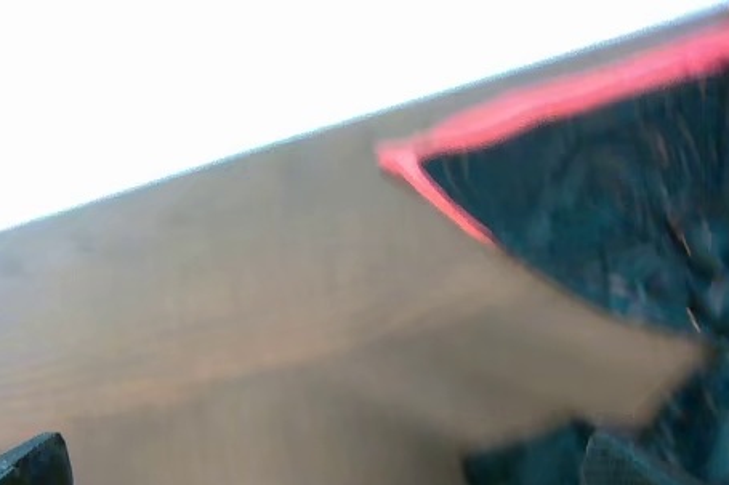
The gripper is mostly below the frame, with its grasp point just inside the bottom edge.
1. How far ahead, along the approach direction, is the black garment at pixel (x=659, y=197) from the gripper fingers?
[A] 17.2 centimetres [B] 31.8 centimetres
B
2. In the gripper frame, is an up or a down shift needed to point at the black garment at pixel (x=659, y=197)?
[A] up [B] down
B
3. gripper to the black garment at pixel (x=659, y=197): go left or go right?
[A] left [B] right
B
